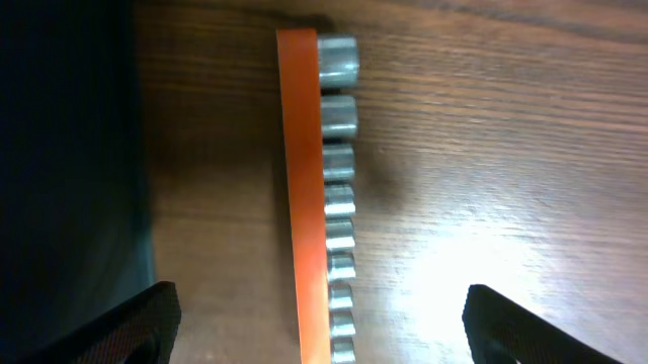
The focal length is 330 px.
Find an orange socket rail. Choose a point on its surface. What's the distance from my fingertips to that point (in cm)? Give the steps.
Where the fingertips would meet: at (320, 301), depth ≈ 9.5 cm
Orange socket rail: at (296, 39), depth ≈ 8.8 cm
Forward = object depth - fingertip depth = 8.8 - 9.5 = -0.7 cm
Right of the fingertips ≈ -0.6 cm
Down from the fingertips ≈ -7.3 cm
Total distance = √(forward² + right² + down²) = √((-0.7)² + (-0.6)² + (-7.3)²) = 7.4 cm
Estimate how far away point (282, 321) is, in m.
0.133
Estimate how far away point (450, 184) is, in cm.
11.8
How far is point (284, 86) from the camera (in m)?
0.090
